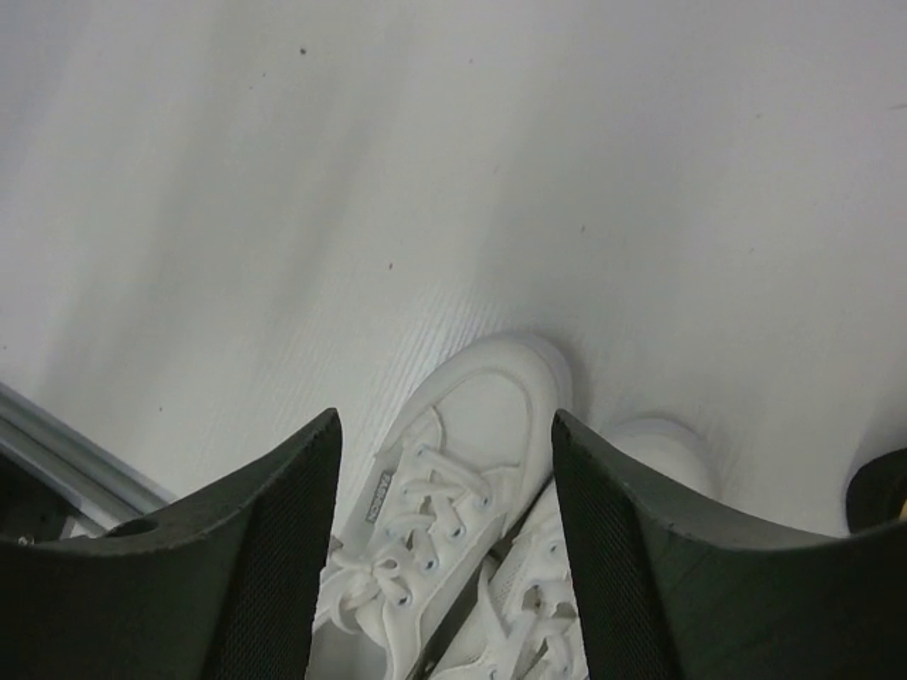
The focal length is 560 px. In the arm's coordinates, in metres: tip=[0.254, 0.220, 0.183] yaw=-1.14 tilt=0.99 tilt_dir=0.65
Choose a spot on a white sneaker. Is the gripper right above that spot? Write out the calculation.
White sneaker: pixel (461, 466)
Where the gripper would land: (529, 405)
Offset right in the image ≈ -0.030 m
Offset up in the image ≈ -0.028 m
Image right, in the arm's axes = (cos(yaw), sin(yaw)) = (cos(-1.14), sin(-1.14)) = (0.418, -0.909)
Image up, in the arm's axes = (-sin(yaw), cos(yaw)) = (0.909, 0.418)
Move = offset right × image right + offset up × image up = -0.030 × (0.418, -0.909) + (-0.028) × (0.909, 0.418) = (-0.038, 0.016) m
New position = tip + move = (0.254, 0.220) + (-0.038, 0.016) = (0.216, 0.236) m
Length of the move = √((-0.038)² + 0.016²) = 0.041 m
Lined up (within 0.02 m)? 0.041 ≥ 0.02, so no
